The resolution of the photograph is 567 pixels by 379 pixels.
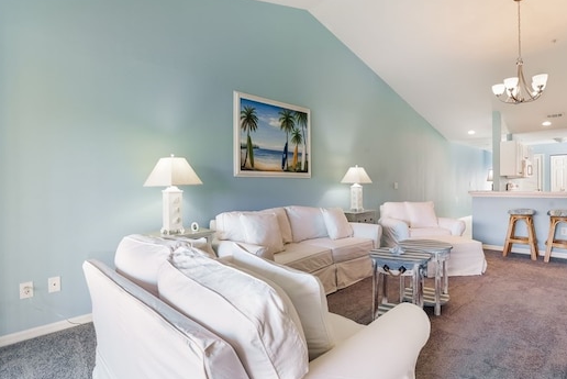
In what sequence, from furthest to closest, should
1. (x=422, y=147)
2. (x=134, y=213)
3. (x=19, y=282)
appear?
(x=422, y=147), (x=134, y=213), (x=19, y=282)

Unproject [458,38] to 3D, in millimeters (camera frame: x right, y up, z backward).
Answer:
(2448, 2097, -4212)

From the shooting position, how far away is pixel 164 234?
8.81 ft

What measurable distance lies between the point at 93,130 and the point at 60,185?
49 cm

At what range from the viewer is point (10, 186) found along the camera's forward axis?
2274 mm

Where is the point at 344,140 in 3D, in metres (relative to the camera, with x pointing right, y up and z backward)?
(0.98, 0.78, -4.90)

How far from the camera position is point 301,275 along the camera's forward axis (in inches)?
43.0

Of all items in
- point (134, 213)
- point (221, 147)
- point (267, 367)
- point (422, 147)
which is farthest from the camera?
point (422, 147)

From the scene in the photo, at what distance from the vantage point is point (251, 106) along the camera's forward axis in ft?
12.0

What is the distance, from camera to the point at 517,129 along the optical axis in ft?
19.8

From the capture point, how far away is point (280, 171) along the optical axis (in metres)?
4.00

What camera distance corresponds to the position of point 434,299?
256 cm

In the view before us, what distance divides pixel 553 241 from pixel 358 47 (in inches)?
157

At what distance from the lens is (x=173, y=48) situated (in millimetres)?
3029

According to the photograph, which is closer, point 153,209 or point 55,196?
point 55,196

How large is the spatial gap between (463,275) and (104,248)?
3656 millimetres

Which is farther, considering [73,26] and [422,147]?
[422,147]

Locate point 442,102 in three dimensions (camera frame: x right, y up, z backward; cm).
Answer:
(314, 171, -599)

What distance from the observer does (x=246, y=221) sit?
296 centimetres

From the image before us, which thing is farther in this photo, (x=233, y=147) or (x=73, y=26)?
(x=233, y=147)

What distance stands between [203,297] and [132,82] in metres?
2.46

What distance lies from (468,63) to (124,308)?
5450mm

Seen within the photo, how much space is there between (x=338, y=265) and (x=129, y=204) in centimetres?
204
